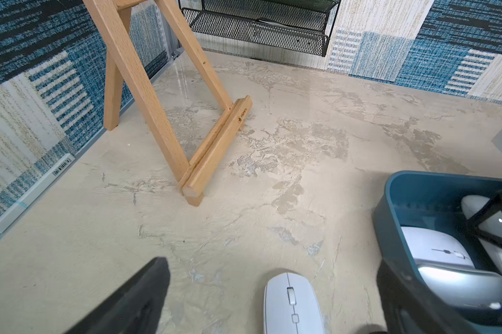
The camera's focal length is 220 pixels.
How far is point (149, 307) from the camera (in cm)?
8.1
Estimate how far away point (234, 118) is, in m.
0.334
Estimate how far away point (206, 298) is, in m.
0.228
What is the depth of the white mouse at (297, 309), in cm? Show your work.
True size ≈ 5.4 cm
Opposite edges: (264, 309), (319, 309)
Apparent size = 319 - 264 = 55 px
Depth = focal length × true size / apparent size = 220 × 5.4 / 55 = 21.6 cm
